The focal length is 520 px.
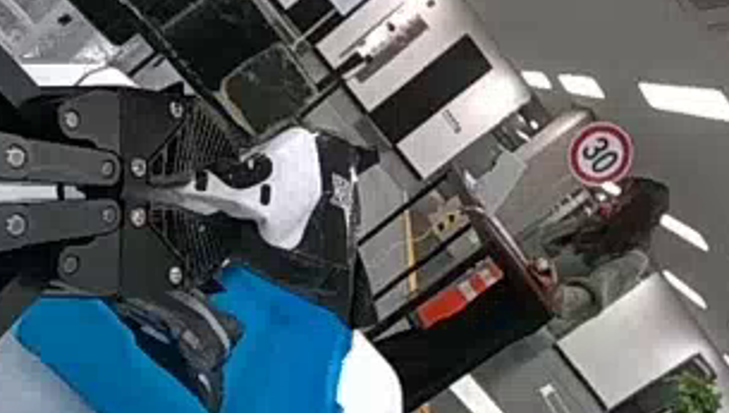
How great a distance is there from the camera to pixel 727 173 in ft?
12.477

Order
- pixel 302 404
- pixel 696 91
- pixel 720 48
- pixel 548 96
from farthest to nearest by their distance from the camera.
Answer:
pixel 548 96 > pixel 696 91 > pixel 720 48 > pixel 302 404

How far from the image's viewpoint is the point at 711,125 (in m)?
3.587

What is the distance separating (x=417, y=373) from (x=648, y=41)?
10.004ft

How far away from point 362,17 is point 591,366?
5.127 metres

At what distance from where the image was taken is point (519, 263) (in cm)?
167.8

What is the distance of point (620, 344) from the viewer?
6373 millimetres

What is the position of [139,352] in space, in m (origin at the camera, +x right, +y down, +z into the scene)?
(-0.126, 0.082, 0.304)

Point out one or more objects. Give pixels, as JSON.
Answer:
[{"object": "black package", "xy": [331, 237]}]

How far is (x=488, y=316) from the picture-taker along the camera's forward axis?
1916 millimetres

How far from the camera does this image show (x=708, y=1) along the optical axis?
2.609m

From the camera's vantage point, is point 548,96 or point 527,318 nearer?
point 527,318

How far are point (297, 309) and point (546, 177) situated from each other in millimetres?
4747

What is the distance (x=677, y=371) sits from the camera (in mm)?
6254

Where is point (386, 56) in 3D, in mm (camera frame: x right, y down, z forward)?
(255, -1738, 5920)

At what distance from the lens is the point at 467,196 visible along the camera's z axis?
6.652 feet

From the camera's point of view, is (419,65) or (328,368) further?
(419,65)

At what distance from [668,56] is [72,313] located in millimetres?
4099
